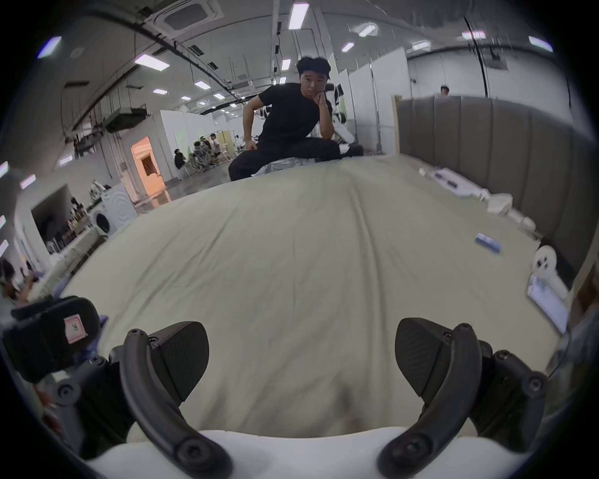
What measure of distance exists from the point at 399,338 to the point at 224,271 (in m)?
0.29

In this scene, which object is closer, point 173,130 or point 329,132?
point 329,132

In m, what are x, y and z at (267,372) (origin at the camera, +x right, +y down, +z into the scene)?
(-0.034, 0.141, 0.153)

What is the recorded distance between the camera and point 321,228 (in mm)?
364

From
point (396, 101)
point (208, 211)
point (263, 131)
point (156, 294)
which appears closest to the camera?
point (156, 294)

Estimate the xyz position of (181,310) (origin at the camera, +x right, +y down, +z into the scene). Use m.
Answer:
(-0.192, 0.115, 0.234)

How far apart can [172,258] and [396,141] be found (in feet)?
4.06

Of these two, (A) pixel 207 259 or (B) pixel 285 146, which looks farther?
(B) pixel 285 146

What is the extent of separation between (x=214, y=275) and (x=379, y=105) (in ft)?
11.41

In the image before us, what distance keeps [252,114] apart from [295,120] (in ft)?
1.01

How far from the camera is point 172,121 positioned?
4479 millimetres

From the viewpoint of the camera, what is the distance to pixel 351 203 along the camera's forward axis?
43.8 cm

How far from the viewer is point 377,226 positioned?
0.34 m

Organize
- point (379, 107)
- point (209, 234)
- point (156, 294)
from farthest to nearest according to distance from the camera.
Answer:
point (379, 107), point (209, 234), point (156, 294)

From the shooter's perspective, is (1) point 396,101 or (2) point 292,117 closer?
(1) point 396,101

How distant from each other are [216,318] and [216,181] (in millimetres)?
4153

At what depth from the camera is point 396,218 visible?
0.35 meters

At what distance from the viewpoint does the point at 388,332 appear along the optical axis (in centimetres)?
16.8

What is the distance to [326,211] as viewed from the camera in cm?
42.0

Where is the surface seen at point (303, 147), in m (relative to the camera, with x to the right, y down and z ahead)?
(0.031, -0.686, 1.199)

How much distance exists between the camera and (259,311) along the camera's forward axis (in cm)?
22.4

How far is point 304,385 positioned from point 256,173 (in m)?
1.29

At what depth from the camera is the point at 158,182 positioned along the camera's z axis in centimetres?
515.9
